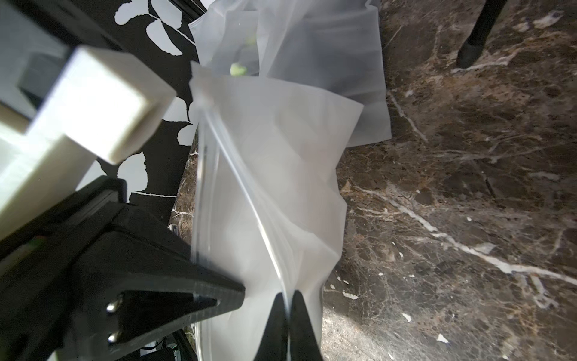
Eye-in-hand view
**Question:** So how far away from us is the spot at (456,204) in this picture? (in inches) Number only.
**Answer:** 7.6

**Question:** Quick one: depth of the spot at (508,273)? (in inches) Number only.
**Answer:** 6.4

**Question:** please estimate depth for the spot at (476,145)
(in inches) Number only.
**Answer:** 7.5

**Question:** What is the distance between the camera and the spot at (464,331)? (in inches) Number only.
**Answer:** 6.8

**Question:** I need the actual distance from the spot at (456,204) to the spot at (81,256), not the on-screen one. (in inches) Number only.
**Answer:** 10.6

